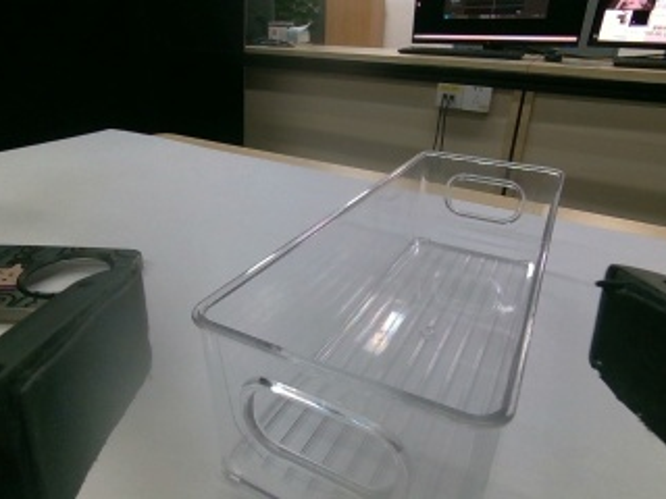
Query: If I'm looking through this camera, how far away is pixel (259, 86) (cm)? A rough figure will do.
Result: The depth is 179 centimeters.
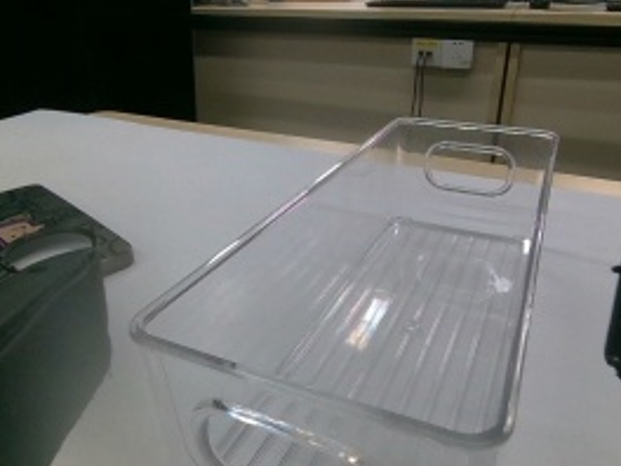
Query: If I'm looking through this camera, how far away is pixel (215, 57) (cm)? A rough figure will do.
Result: The depth is 178 centimeters.
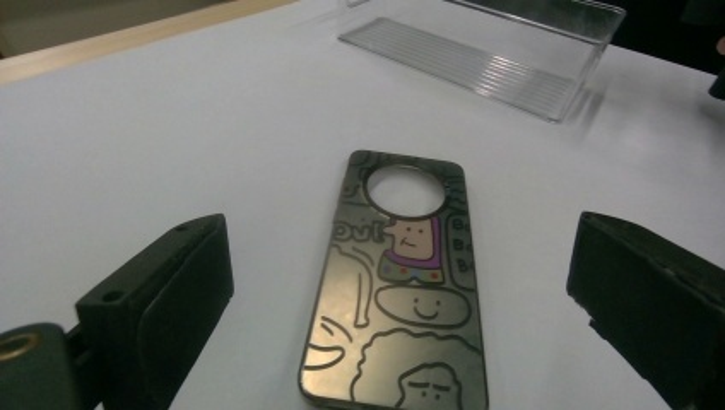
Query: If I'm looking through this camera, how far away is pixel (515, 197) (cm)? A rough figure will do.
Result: The depth is 25 centimeters.
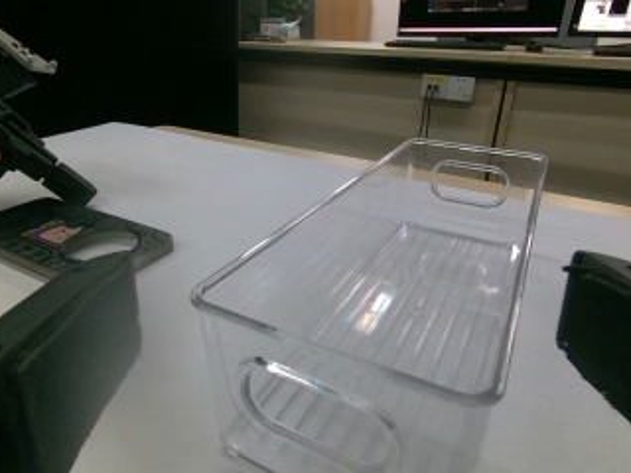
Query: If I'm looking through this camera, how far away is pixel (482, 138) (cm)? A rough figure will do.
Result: The depth is 147 centimeters.
